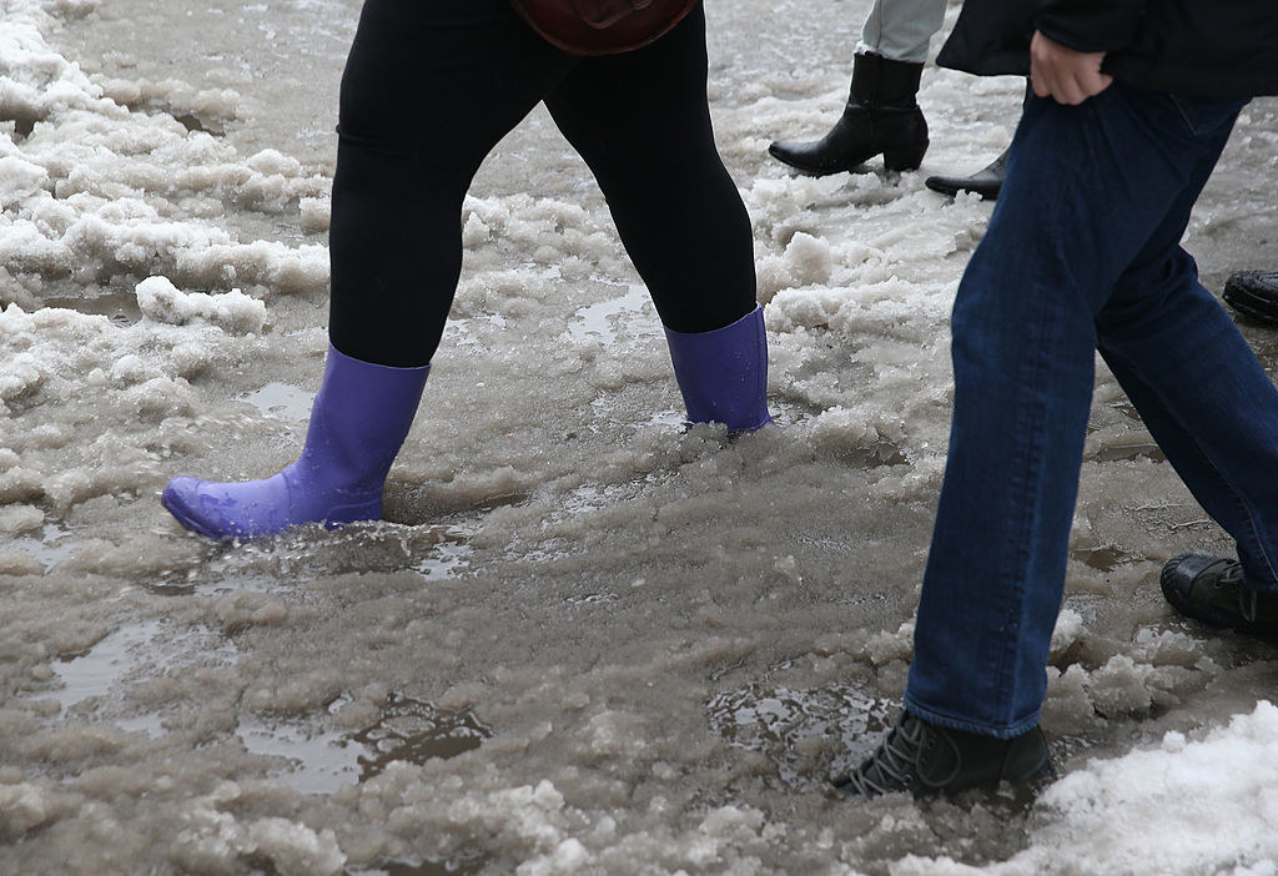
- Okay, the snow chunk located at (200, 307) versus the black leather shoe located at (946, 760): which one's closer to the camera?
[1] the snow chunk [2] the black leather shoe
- [2] the black leather shoe
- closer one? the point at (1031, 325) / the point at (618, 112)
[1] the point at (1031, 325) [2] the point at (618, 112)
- [1] the point at (1031, 325)
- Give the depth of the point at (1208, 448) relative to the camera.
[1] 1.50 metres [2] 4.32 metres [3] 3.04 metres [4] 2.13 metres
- [4] 2.13 metres
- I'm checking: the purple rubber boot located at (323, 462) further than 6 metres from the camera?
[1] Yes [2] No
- [2] No
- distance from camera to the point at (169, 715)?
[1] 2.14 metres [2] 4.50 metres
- [1] 2.14 metres
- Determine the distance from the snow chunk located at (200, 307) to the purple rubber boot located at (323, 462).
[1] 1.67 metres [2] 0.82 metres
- [2] 0.82 metres
